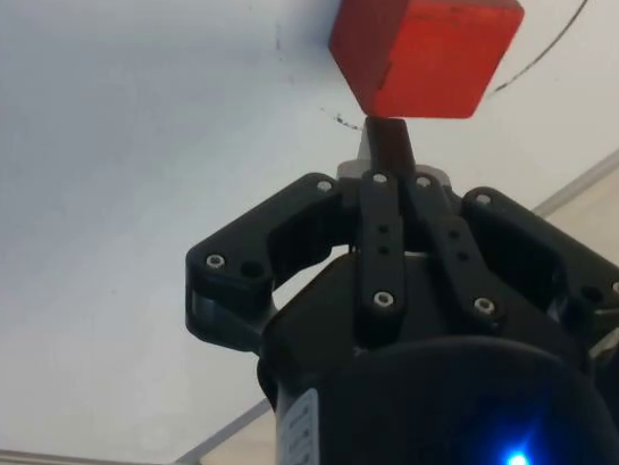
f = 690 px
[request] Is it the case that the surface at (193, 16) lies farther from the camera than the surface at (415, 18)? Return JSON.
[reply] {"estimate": true}
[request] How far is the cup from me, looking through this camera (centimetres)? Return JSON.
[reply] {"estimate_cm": null}
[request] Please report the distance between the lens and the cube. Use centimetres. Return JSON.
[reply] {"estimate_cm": 24.5}
